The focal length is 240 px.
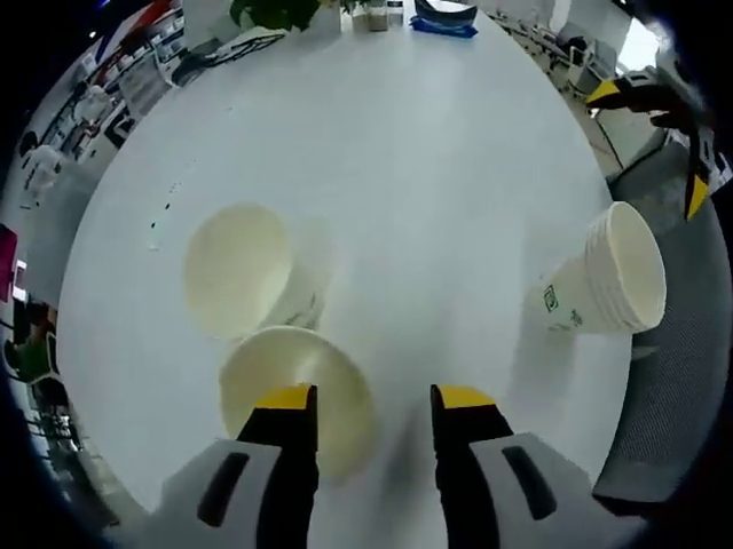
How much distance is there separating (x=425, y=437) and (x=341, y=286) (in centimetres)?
13.2

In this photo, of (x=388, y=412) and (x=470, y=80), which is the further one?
(x=470, y=80)

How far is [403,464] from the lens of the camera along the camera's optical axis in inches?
5.47

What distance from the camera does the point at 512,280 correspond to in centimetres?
17.7

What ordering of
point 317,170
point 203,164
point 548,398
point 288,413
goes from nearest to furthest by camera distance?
point 288,413 → point 548,398 → point 317,170 → point 203,164

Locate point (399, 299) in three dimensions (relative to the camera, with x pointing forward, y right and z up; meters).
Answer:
(0.178, 0.019, -0.019)

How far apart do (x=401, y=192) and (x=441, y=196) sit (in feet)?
0.119

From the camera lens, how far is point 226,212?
11.2 cm

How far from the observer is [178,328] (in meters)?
0.178

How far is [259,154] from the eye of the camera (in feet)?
0.772

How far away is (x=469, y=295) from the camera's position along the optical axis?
176 mm

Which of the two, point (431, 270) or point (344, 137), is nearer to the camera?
point (431, 270)

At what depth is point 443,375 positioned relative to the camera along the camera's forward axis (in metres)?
0.159

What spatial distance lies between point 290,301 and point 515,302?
16.7 cm

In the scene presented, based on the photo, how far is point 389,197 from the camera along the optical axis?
0.205 metres

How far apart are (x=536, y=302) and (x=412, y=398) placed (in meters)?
0.128

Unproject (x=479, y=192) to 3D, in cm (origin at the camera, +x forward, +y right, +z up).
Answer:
(20.4, 10.0, 7.6)

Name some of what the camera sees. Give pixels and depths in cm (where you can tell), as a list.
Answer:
- round white table (435,172): 21.2 cm
- potted plant (275,12)
- grey chair (676,389)
